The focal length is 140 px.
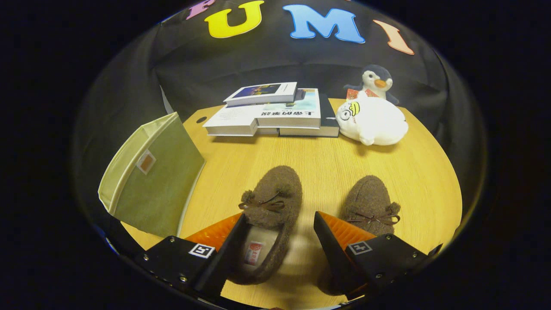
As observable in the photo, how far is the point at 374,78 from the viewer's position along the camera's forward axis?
0.870 ft

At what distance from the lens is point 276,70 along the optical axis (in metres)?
0.544

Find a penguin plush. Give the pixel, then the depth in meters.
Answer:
(375, 82), 0.271 meters

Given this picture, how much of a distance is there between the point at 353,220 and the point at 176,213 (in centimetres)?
32.4

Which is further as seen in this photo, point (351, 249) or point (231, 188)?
point (231, 188)

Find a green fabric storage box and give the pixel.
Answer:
(153,176)

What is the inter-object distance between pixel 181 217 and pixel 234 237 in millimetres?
230

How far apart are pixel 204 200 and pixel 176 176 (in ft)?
0.284

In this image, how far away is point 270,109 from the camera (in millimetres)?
362

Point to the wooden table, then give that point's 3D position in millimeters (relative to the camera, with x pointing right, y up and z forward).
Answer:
[318,159], at (85, 3, 301)

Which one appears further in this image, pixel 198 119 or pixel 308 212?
pixel 198 119

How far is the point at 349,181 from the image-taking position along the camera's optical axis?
249 millimetres

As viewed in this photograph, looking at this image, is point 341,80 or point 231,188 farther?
point 341,80

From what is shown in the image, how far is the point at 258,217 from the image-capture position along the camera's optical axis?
0.149 m

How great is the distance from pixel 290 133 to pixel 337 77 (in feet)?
1.524

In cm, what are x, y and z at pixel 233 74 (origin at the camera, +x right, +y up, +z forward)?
(-24.1, 50.7, 57.1)

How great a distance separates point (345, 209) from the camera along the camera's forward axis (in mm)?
165

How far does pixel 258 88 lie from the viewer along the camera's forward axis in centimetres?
45.6

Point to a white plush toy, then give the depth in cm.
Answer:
(372, 121), 25.7 cm

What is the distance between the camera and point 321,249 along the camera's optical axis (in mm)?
168

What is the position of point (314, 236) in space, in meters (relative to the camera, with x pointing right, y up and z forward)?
(0.055, -0.135, 0.187)
